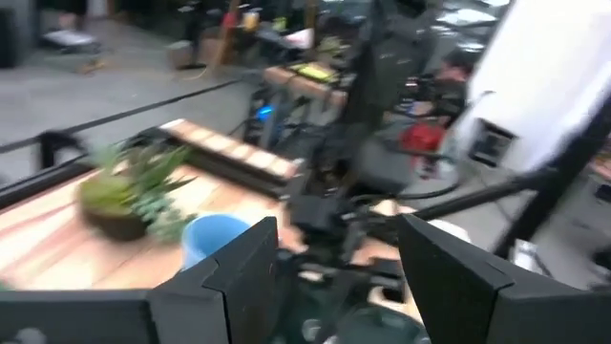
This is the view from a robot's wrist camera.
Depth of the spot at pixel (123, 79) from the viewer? 10.6 feet
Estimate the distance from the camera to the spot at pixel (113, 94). 9.4 feet
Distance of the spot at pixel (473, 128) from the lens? 16.2 feet
